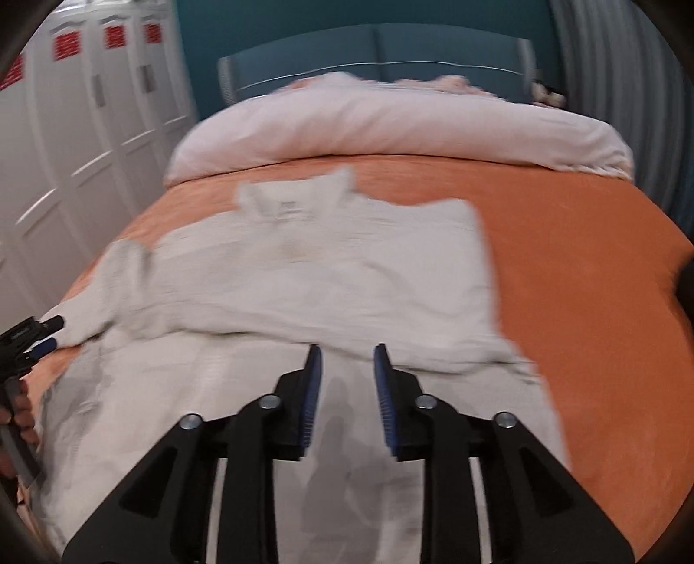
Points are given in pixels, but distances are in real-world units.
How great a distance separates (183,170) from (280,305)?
3.004 ft

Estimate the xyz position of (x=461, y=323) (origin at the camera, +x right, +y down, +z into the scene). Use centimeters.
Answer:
(9.5, 3.5, 20.5)

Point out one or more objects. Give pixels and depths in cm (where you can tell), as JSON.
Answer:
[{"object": "rolled white duvet", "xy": [391, 130], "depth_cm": 61.1}, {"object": "orange bedspread", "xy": [586, 269]}, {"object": "large cream collared shirt", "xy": [330, 269], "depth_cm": 25.8}, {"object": "teal headboard", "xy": [378, 48]}, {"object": "grey curtain", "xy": [616, 87]}]

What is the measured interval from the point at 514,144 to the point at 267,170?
0.710 meters

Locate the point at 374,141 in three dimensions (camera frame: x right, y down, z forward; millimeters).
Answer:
(75, -379, 644)

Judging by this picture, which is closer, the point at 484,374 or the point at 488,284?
the point at 484,374

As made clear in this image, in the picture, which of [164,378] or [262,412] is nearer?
[262,412]

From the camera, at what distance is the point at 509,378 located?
16.1cm

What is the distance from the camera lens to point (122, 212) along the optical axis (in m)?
1.065

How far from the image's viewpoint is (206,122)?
2.505ft

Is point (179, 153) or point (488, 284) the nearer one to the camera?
point (488, 284)

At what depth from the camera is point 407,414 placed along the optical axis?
7.5 centimetres

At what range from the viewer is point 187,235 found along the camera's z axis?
1.359 ft

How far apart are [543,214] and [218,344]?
1.714ft

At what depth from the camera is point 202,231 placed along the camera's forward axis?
0.414 meters

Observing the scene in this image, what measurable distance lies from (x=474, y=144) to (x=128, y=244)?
0.807 meters

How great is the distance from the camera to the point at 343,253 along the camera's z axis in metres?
0.273

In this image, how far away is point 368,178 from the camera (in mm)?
547
